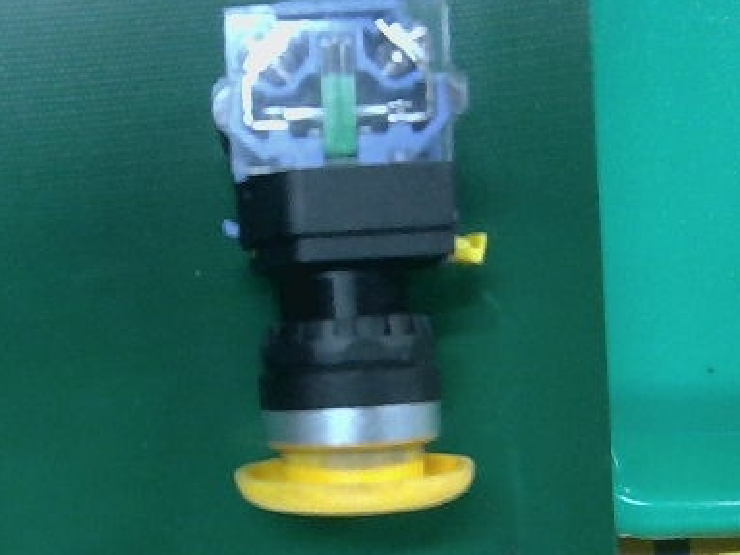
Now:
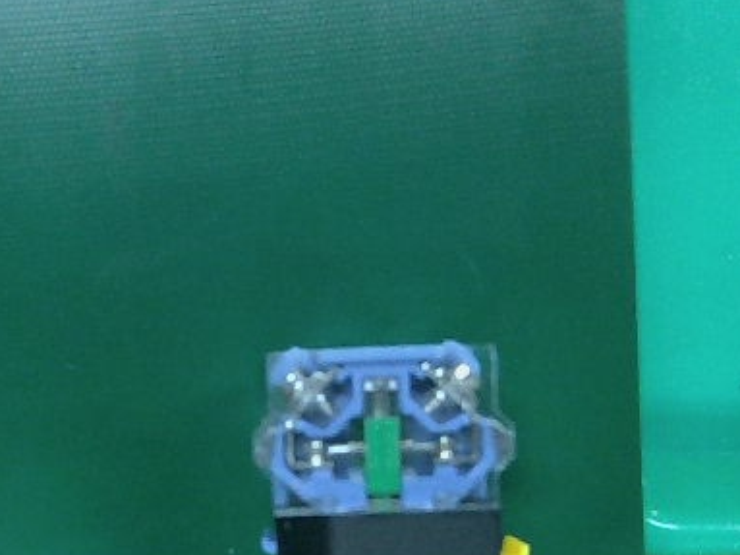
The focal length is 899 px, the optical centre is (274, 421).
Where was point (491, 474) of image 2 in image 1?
moved
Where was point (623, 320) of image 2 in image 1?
[597, 305]
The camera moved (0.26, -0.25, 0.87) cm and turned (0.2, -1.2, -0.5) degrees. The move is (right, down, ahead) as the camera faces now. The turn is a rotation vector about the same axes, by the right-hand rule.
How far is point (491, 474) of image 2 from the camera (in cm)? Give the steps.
In image 1: it moved, so can't triangulate
Depth by eye ≈ 14.0 cm
